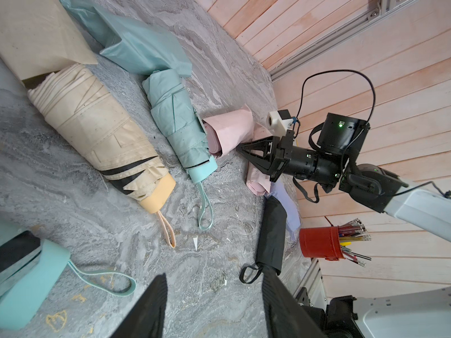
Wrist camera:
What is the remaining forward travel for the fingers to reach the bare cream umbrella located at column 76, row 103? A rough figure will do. around 110 mm
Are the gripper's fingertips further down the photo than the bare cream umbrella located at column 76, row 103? yes
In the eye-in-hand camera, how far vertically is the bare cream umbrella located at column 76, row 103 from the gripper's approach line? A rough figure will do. 64 mm up
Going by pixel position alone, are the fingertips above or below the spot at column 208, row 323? above
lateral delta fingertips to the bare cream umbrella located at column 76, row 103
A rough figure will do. 120 mm to the left
